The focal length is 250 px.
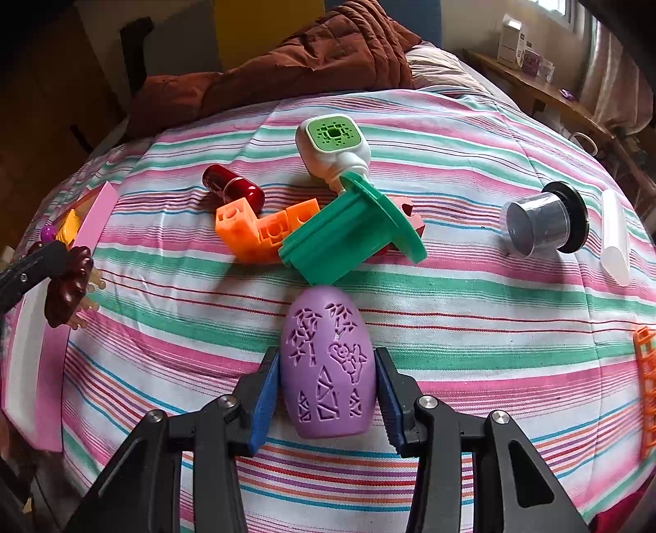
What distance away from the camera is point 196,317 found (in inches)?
5.66

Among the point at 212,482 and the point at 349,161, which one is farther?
the point at 349,161

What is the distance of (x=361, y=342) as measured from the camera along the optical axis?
4.18 inches

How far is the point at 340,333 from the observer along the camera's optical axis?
10.5 cm

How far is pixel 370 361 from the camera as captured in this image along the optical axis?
0.103 meters

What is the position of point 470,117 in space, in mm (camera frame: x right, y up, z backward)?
(191, 224, -236)

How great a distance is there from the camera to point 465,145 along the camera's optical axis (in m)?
0.209

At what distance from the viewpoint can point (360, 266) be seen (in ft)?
0.503

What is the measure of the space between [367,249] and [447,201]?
10.0 cm

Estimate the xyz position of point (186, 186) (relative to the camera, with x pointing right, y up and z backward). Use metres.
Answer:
(-0.140, 0.100, -0.210)

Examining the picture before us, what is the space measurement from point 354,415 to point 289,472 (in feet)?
0.163

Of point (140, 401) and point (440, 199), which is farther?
point (440, 199)

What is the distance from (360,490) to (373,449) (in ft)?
0.075

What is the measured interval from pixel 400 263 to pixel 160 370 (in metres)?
0.166

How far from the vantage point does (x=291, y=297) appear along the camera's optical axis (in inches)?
5.81

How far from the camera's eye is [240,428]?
0.067 meters
